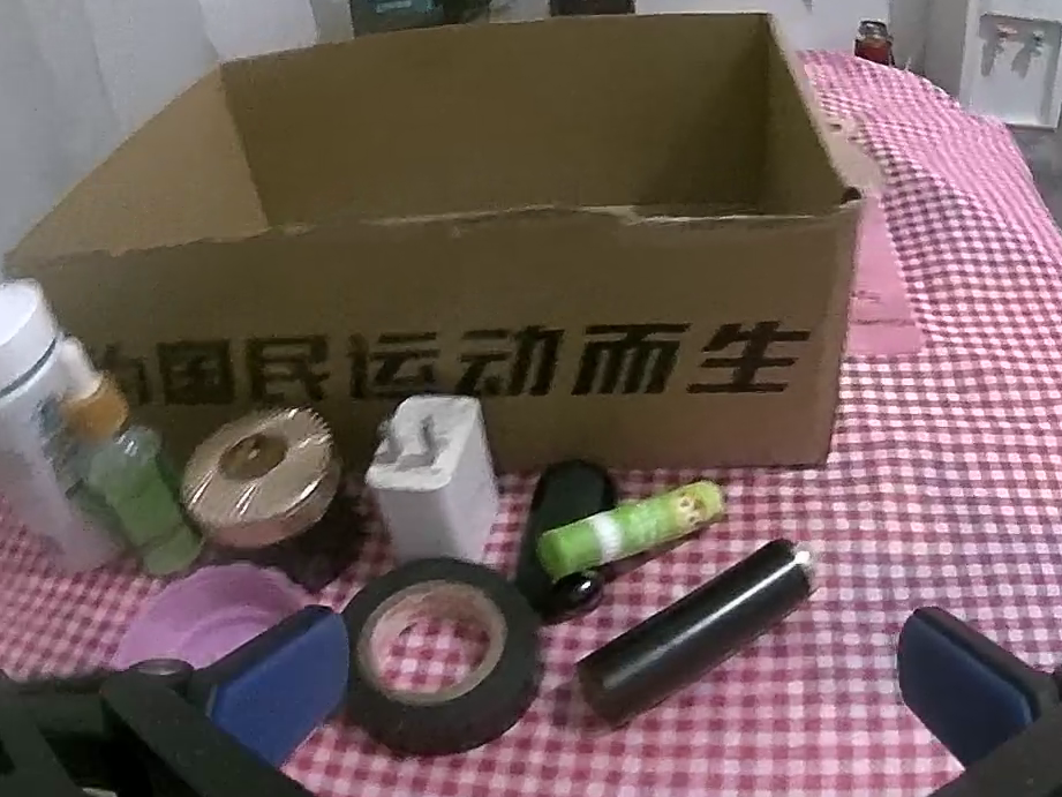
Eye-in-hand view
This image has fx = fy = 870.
the green dropper bottle @ (x=129, y=472) / the white bottle @ (x=8, y=414) distance = 52 mm
the gold-lidded jar @ (x=258, y=478) / the black tape roll @ (x=441, y=651) distance = 87 mm
the purple lid @ (x=210, y=622) / the white charger @ (x=429, y=478) distance = 101 mm
the black cylinder @ (x=697, y=628) / the open cardboard box @ (x=446, y=333) distance = 129 mm
gripper opening for the black cylinder = 24 mm
